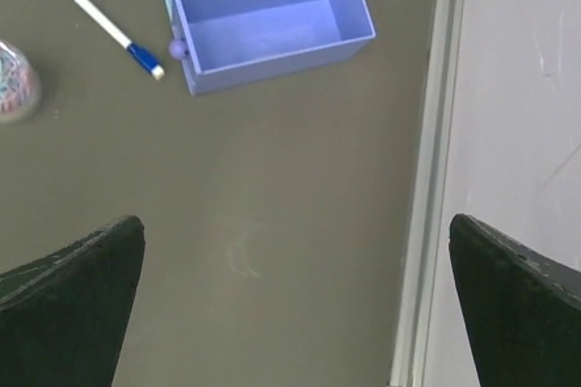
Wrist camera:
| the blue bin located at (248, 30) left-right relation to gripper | left |
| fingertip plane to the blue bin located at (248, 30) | 34 cm |
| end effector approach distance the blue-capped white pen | 29 cm |
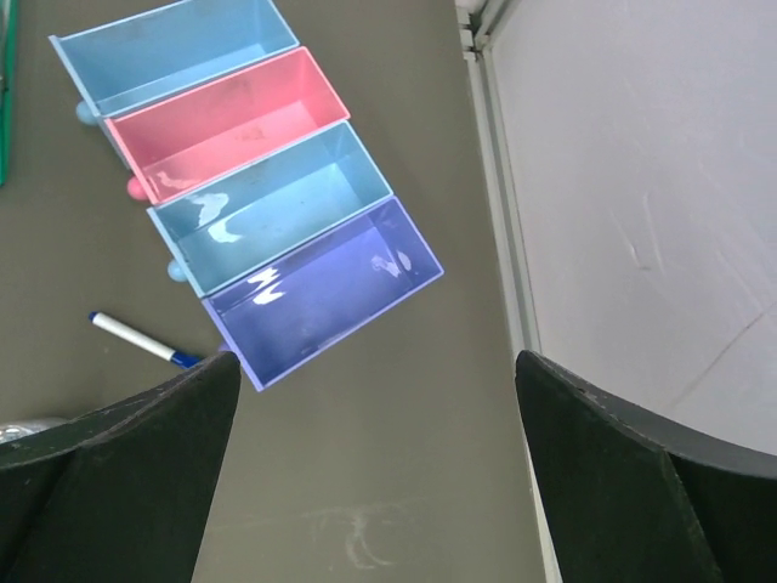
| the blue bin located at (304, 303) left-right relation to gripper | left |
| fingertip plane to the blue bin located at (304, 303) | 18 cm |
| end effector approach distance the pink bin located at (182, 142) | 29 cm |
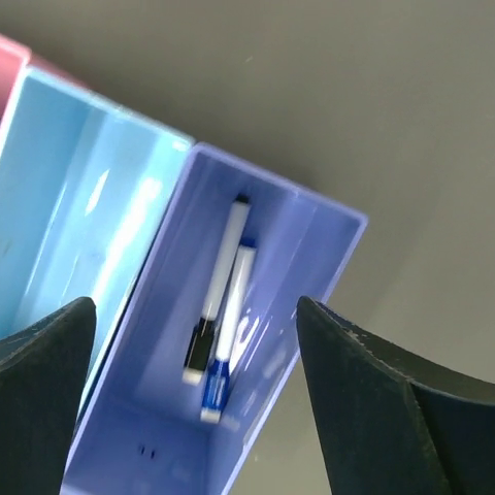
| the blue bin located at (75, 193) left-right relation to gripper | left |
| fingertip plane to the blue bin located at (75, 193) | 10 cm |
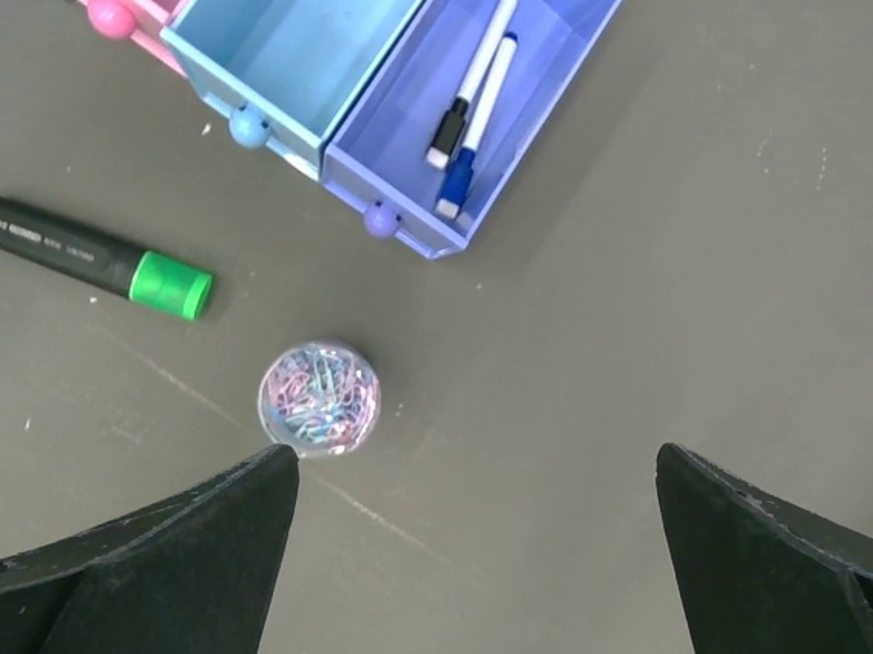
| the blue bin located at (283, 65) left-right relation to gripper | left |
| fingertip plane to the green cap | 15 cm |
